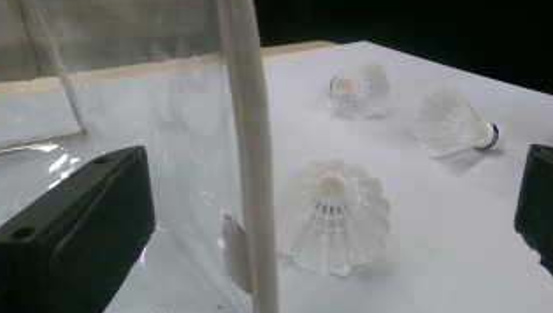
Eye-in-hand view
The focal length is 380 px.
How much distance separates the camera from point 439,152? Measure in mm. 348
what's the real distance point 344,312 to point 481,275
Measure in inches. 4
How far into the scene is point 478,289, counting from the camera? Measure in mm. 209
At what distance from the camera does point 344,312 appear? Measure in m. 0.19
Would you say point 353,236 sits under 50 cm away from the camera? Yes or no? Yes.
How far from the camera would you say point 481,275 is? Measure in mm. 218
